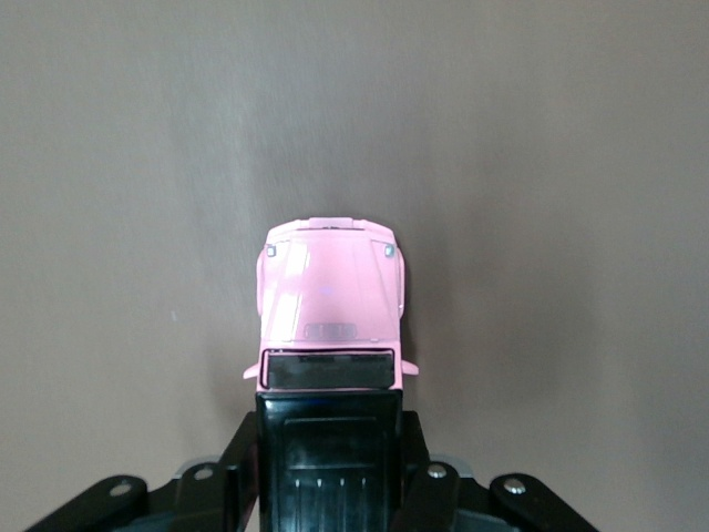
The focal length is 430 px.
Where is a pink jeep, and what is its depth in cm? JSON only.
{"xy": [328, 272], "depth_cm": 14.5}
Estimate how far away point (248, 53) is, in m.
0.157
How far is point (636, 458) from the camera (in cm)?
17.2
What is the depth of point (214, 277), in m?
0.164
